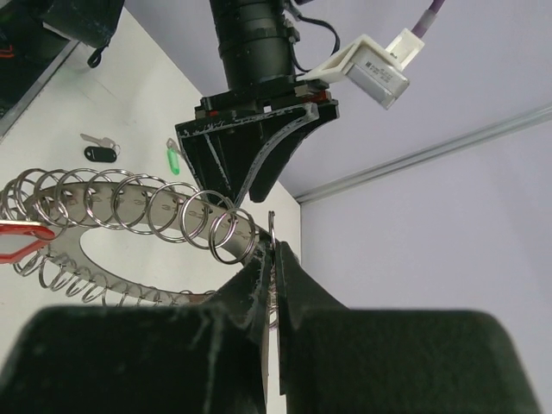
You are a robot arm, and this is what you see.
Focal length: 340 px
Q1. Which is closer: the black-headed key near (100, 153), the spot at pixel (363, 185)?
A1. black-headed key near (100, 153)

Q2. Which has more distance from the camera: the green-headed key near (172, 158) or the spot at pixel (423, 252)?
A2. spot at pixel (423, 252)

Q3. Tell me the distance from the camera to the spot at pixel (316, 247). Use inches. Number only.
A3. 38.4

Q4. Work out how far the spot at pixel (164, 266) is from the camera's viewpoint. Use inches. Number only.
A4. 20.1

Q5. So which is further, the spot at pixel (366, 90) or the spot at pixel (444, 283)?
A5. spot at pixel (444, 283)

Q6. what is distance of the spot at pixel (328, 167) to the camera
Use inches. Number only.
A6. 39.7

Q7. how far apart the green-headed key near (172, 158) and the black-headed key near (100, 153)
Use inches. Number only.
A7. 5.8

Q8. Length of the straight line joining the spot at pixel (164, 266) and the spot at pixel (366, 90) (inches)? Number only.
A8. 15.9

